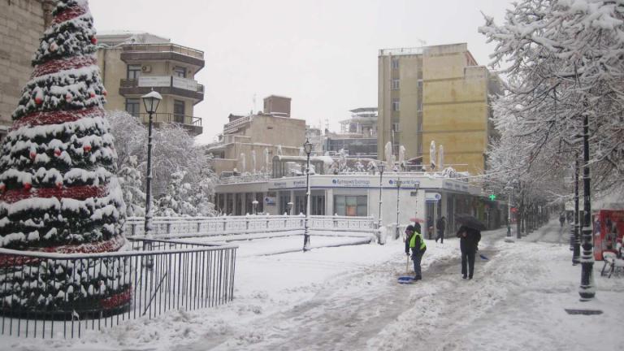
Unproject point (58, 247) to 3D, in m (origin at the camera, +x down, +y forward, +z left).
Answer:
(1.18, 8.59, 4.17)

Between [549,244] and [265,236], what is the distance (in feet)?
58.8

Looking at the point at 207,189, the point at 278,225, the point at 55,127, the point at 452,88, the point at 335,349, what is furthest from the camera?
the point at 452,88

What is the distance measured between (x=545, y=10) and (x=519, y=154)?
7.86 meters

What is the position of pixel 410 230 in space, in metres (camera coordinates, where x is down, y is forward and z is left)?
(1.58, 15.01, -2.84)

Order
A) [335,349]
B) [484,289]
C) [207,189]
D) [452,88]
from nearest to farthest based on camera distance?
[335,349] < [484,289] < [207,189] < [452,88]

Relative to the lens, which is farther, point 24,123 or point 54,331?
point 24,123

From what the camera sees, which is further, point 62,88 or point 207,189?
point 207,189

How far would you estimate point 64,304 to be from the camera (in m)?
8.11

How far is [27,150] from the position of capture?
885 cm

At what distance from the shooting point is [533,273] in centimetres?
1672

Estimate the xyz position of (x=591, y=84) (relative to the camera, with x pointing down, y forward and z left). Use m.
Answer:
(-1.69, 9.69, -5.17)

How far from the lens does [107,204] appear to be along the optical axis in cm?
921

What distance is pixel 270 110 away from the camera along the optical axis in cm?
7356

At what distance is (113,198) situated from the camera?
937cm

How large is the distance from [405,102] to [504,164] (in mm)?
41428

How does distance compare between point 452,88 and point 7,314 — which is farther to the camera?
point 452,88

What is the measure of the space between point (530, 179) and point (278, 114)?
175 feet

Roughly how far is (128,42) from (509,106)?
46283 mm

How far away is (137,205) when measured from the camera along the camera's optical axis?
30062 millimetres

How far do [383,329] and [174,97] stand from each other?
42329 millimetres

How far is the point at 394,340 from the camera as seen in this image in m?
7.93

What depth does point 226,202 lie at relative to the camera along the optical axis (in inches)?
2338
